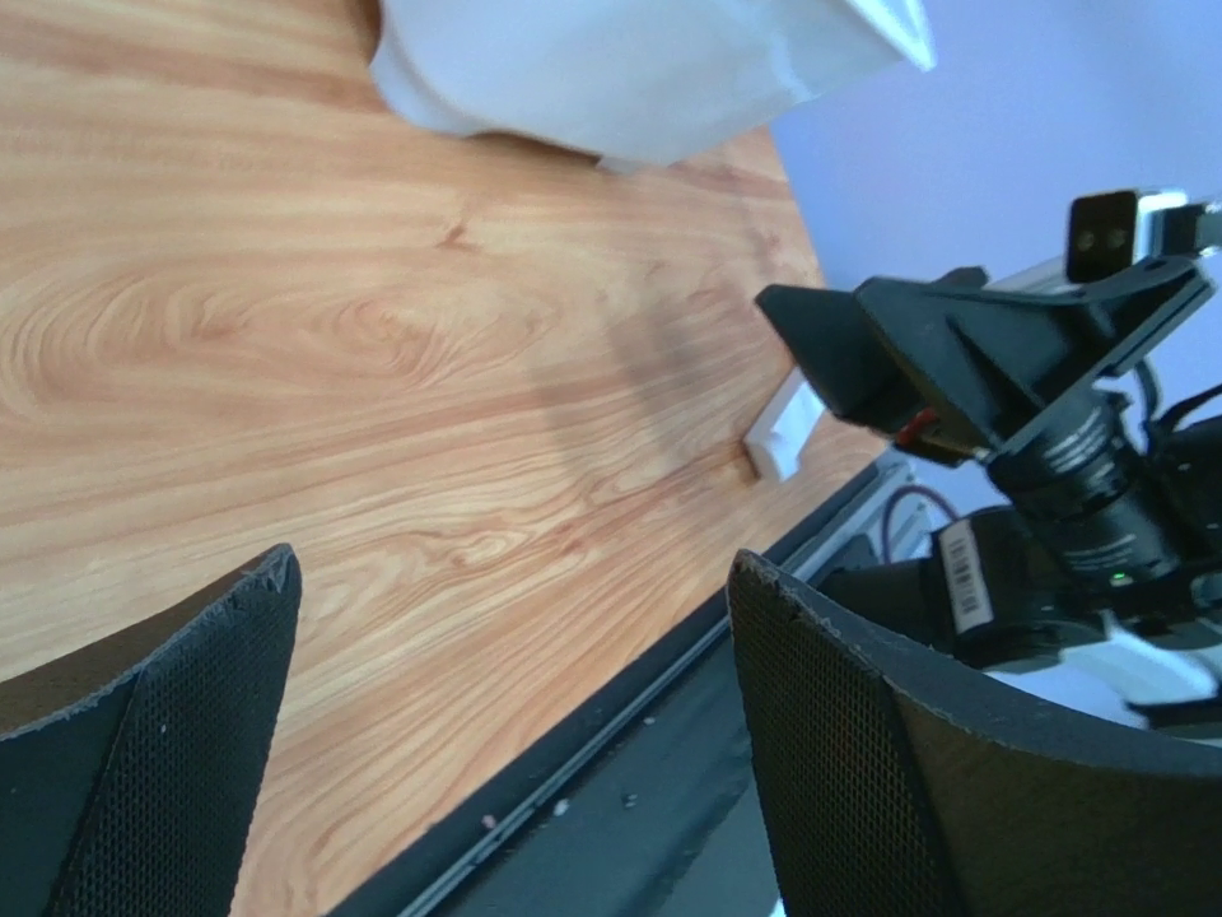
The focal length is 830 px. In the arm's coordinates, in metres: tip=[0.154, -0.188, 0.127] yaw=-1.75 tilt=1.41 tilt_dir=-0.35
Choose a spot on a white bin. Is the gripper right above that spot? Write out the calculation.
White bin: at (632, 80)
Spot straight below the gripper: (193, 669)
Offset right in the image ~ 0.106 m
Offset up in the image ~ 0.256 m
Image right, in the arm's axes = (cos(yaw), sin(yaw)) = (cos(-1.75), sin(-1.75)) = (-0.178, -0.984)
Image up, in the arm's axes = (-sin(yaw), cos(yaw)) = (0.984, -0.178)
Move = offset right * image right + offset up * image up = 0.106 * (-0.178, -0.984) + 0.256 * (0.984, -0.178) = (0.233, -0.150) m
New position = tip + move = (0.154, -0.188) + (0.233, -0.150) = (0.387, -0.338) m
Distance to move = sqrt(0.233**2 + (-0.150)**2) = 0.277 m
Lined up (within 0.02 m)? 0.277 >= 0.02, so no
